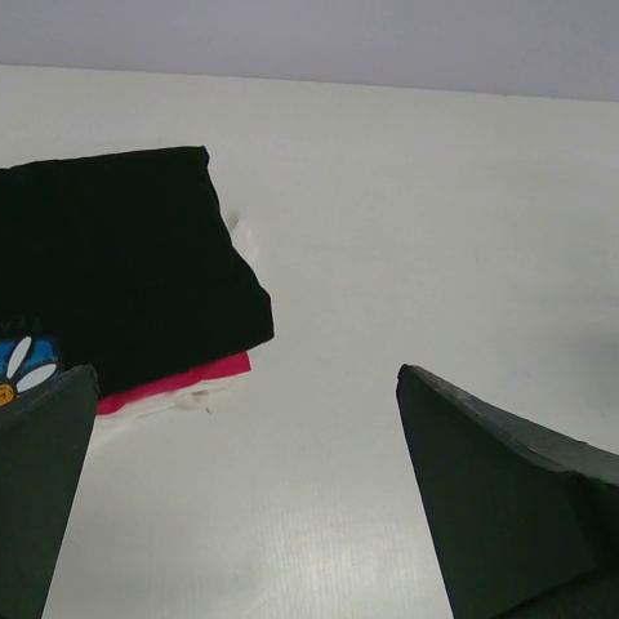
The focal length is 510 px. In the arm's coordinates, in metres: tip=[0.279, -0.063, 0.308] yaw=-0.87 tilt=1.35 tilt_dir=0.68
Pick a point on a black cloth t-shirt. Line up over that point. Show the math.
Black cloth t-shirt: at (14, 276)
Spot straight below the gripper: (216, 501)
Error right in the picture ≈ -0.164 m
Error up in the picture ≈ 0.150 m
Picture right, in the arm's axes = (cos(yaw), sin(yaw)) = (cos(-0.87), sin(-0.87)) = (0.645, -0.764)
Picture up, in the arm's axes = (-sin(yaw), cos(yaw)) = (0.764, 0.645)
Move = error right * picture right + error up * picture up = -0.164 * (0.645, -0.764) + 0.150 * (0.764, 0.645) = (0.009, 0.222) m
Goal = tip + move = (0.279, -0.063) + (0.009, 0.222) = (0.288, 0.159) m
Distance to move = sqrt(0.009^2 + 0.222^2) = 0.222 m
Lined up already (within 0.02 m)? 0.222 >= 0.02, so no
